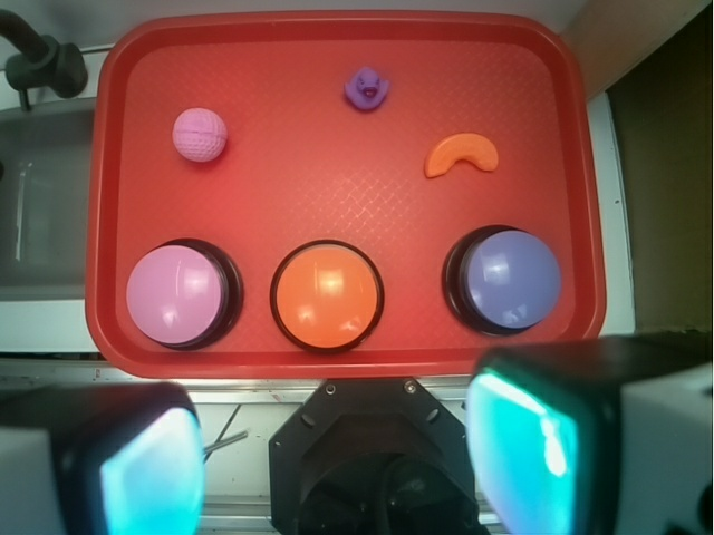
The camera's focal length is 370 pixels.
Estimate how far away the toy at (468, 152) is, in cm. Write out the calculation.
Actual size ≈ 5.9 cm
Opposite edges: (427, 157), (497, 149)
Apparent size = √((497 − 427)² + (157 − 149)²) = 70 px
Depth = focal length × actual size / apparent size = 370 × 5.9 / 70 = 31.2 cm
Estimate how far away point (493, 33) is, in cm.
31.6
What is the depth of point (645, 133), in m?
0.29
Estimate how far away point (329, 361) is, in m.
0.29
